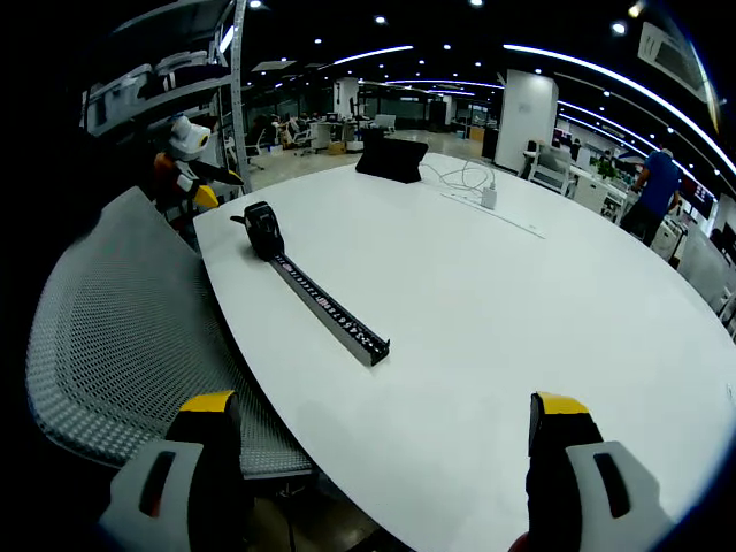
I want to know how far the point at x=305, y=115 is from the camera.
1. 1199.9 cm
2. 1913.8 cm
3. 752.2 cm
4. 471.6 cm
4. 471.6 cm
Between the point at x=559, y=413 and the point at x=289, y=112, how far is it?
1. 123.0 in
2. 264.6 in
2. 264.6 in
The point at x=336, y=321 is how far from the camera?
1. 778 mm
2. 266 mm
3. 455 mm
2. 266 mm
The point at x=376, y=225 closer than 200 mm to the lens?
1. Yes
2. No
2. No
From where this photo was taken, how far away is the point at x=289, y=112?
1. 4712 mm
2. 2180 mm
1. 4712 mm
